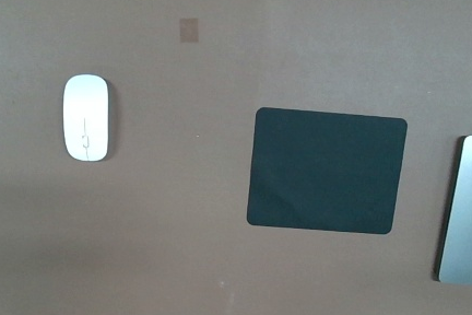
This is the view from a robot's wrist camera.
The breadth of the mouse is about sixty millimetres.
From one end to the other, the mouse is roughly one hundred eleven millimetres.
